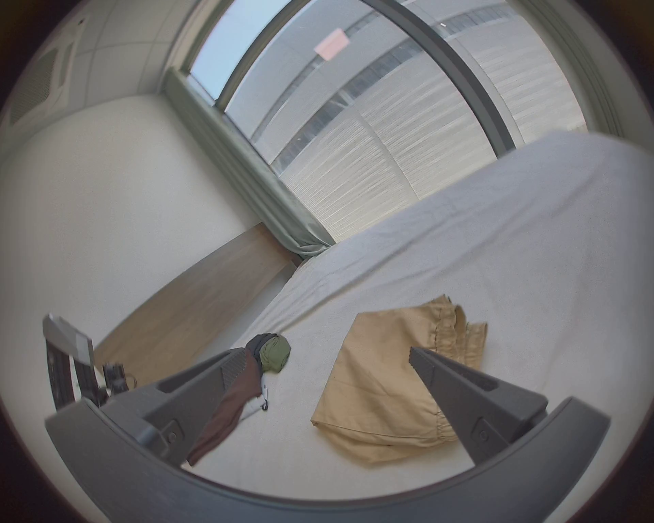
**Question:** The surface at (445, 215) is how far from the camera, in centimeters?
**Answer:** 55.2 cm.

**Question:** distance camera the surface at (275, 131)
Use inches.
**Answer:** 43.8 in.

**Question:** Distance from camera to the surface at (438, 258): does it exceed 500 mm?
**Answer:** Nope.

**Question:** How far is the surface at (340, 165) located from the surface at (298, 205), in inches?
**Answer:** 16.3 in.

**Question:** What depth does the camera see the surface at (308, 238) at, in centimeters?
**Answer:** 134.1 cm.

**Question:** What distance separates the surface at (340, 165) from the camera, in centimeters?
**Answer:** 110.4 cm.

